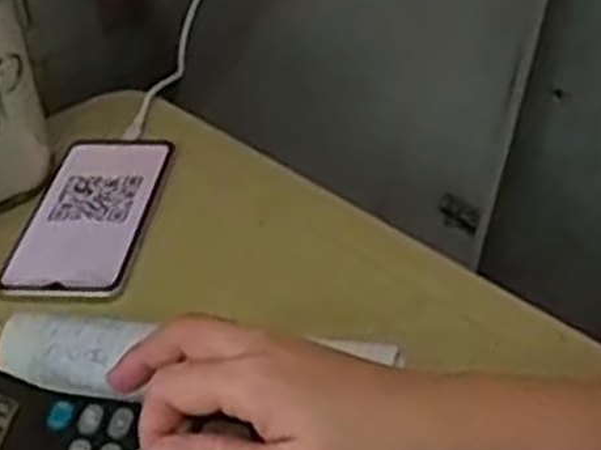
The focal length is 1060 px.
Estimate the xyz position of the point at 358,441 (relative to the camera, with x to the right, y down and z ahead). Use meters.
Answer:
(0.023, 0.085, 0.412)

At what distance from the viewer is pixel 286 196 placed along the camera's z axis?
637mm

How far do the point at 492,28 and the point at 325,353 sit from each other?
797mm

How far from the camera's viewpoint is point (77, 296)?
594mm

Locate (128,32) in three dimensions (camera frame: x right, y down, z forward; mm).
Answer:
(-285, -320, 1761)

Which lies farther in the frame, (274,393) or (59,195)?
(59,195)

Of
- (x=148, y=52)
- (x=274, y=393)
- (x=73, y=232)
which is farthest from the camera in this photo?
(x=148, y=52)

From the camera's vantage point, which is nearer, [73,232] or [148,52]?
[73,232]

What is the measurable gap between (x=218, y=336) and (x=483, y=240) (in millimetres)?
749

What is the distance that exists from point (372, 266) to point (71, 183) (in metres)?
0.210

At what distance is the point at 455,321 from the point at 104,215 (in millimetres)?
226

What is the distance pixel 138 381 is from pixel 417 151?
0.715 metres

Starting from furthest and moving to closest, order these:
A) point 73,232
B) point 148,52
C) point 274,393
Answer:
point 148,52 → point 73,232 → point 274,393

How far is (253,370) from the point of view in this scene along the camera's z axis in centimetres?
42.1

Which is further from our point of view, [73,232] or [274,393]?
[73,232]

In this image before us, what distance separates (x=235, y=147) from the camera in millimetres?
701

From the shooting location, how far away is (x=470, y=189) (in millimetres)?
1116

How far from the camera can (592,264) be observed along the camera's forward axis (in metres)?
1.206

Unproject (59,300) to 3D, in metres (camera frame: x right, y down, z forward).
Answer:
(-0.135, 0.042, 0.593)

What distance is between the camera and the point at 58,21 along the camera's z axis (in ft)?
5.893

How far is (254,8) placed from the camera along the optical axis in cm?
141.9

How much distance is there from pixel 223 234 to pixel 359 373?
0.710ft

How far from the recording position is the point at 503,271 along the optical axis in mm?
1226
